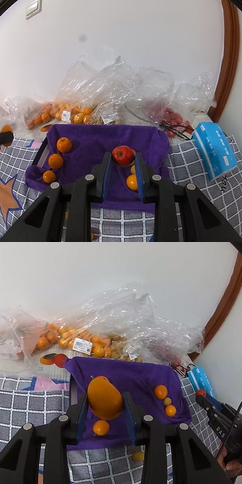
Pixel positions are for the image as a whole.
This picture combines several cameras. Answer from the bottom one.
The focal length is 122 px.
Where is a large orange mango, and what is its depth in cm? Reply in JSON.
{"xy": [105, 400], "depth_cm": 10.5}
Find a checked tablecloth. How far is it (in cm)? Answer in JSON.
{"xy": [8, 405], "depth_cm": 20.1}
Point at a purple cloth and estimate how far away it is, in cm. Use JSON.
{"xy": [133, 373], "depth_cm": 35.2}
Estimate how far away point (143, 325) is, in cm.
34.0
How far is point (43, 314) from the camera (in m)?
0.34
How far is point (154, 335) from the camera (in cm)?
33.7
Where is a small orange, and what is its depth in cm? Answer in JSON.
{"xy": [138, 456], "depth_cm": 19.7}
